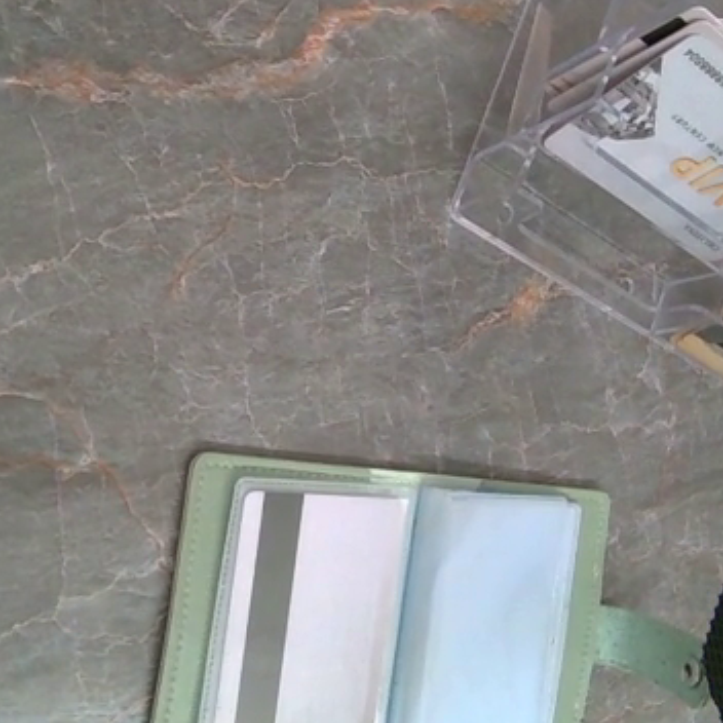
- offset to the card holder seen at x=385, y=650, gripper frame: Right by 0.9 inches; down by 5.0 inches; forward by 4.4 inches
